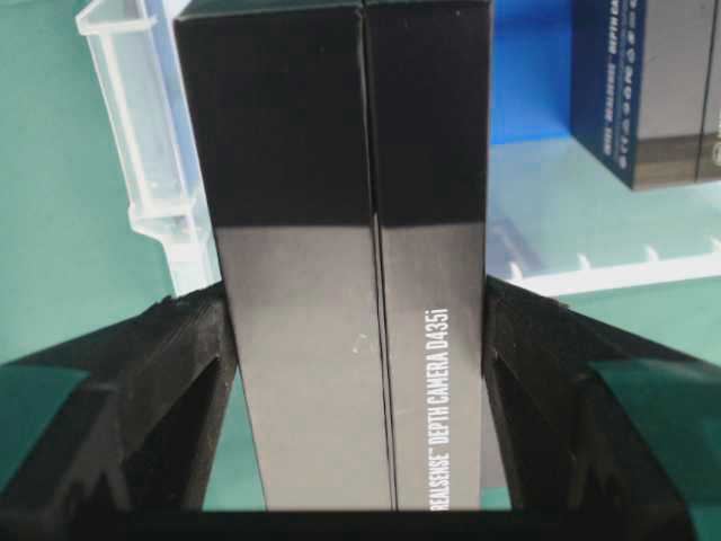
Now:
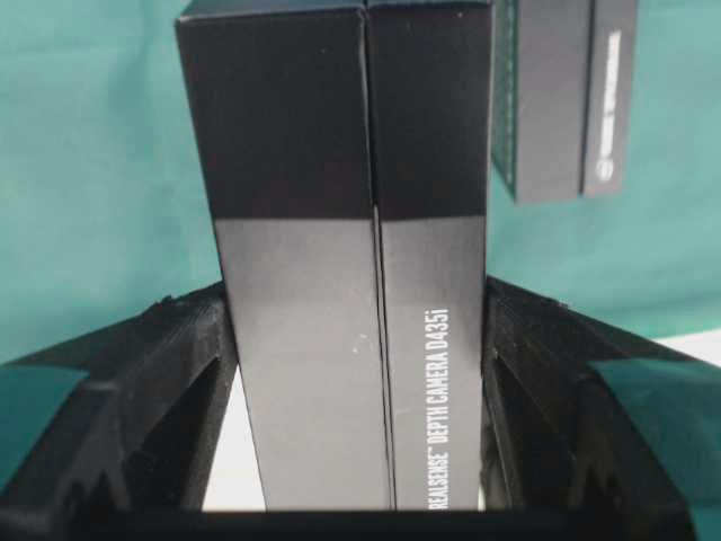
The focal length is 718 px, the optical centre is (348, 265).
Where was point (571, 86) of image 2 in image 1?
hidden
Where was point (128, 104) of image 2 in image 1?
hidden
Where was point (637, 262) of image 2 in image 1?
hidden
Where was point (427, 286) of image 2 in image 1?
moved
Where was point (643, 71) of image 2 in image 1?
hidden
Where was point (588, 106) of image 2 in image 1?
hidden
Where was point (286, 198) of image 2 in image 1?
moved
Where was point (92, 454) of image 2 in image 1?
on the gripper
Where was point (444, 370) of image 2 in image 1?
moved
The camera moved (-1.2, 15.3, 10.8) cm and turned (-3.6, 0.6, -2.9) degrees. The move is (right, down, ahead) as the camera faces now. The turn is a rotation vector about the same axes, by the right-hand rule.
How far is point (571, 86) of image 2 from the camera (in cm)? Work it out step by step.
In image 1: hidden, so can't triangulate
Depth ≈ 33.7 cm
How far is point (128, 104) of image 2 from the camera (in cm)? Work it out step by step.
In image 1: hidden, so can't triangulate
Depth ≈ 41.9 cm
